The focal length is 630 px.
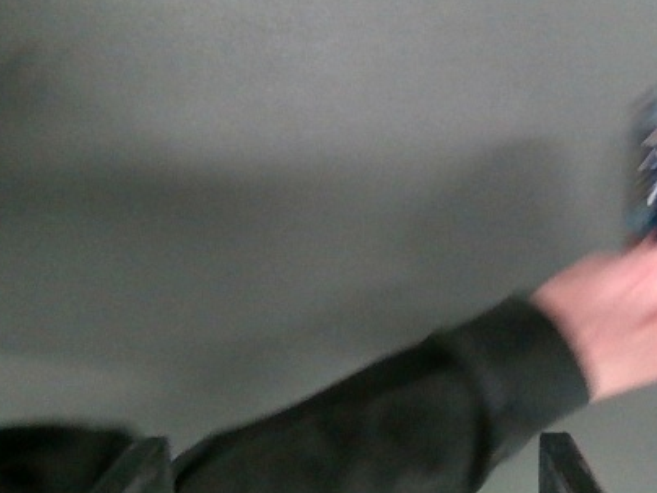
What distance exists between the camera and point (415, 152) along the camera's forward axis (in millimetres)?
485

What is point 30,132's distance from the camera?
1.662ft

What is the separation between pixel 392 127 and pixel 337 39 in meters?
0.08

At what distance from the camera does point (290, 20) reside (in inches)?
18.11

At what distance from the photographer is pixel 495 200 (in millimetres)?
491

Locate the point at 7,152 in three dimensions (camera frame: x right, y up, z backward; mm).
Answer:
(-247, 73, -514)

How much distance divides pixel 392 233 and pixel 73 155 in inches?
10.07

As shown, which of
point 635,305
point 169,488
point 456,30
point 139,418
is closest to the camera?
point 169,488

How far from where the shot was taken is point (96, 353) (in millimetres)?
572

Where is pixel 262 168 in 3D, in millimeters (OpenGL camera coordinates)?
(-50, 61, -501)

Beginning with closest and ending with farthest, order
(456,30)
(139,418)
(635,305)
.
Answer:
(635,305), (456,30), (139,418)

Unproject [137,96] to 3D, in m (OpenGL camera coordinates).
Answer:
(-0.143, 0.113, -0.490)

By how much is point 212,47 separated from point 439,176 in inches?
7.72

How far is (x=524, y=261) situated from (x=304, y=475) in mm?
291

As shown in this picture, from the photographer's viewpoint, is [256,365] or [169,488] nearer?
[169,488]

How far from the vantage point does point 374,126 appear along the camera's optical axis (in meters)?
0.48

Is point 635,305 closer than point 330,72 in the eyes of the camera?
Yes

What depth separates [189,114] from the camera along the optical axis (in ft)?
1.61

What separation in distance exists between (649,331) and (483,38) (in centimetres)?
24.4

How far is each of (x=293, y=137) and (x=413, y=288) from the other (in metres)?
0.16

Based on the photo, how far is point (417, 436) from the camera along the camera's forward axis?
0.967 feet

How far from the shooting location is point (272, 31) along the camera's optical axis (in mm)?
464
